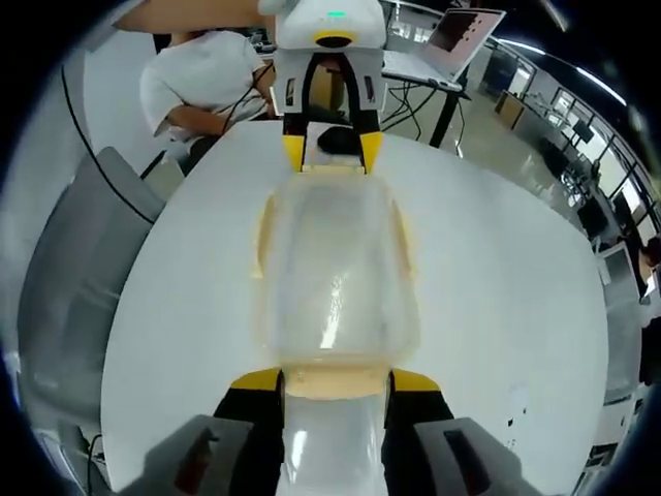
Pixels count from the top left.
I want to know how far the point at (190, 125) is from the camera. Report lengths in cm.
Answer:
52.1
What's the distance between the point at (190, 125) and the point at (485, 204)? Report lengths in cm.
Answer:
88.5
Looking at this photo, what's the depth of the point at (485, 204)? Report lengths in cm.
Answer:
31.9
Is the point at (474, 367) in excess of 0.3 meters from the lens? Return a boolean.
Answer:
false
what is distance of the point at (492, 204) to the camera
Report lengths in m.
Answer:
0.321
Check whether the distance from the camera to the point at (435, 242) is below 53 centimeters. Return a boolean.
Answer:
true
